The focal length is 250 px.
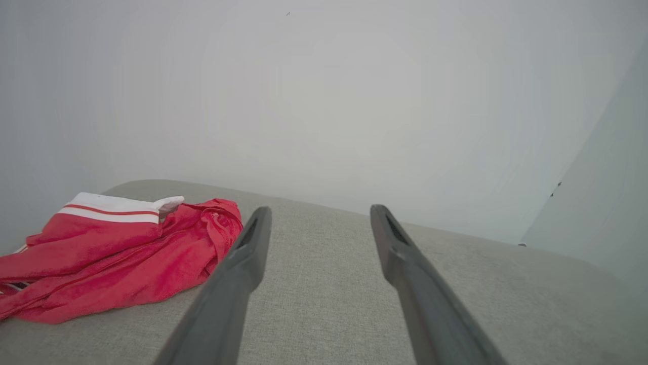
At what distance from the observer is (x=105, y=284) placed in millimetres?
227

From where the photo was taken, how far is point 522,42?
1.684ft

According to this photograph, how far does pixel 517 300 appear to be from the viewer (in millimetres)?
334

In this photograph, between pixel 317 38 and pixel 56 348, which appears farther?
pixel 317 38

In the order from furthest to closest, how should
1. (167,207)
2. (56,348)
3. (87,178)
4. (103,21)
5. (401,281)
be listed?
(87,178) > (103,21) > (167,207) > (56,348) > (401,281)

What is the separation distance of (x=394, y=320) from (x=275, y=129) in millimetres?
440

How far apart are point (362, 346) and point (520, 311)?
23.4cm

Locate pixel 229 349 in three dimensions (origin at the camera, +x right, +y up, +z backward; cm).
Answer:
(-2.4, -4.4, -6.1)

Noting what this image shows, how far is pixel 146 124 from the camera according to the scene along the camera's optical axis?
1.828 ft

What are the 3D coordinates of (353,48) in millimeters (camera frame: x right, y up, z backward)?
(59, 258, -509)

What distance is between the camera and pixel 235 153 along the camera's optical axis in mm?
585

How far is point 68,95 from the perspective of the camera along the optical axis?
52.8 centimetres

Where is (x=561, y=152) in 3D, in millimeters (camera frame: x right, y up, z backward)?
(609, 56, -621)

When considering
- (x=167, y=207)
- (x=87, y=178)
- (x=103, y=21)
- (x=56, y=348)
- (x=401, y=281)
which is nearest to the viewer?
(x=401, y=281)

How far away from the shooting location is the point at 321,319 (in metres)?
0.257

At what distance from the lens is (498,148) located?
609 millimetres

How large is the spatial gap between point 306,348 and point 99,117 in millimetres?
659

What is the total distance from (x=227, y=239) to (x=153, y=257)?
2.95 inches

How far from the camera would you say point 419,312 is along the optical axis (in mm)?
63

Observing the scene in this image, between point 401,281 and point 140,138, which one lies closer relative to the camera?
point 401,281

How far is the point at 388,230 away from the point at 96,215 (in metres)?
0.308

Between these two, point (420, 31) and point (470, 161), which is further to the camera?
point (470, 161)

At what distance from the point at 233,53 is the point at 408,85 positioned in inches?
14.80
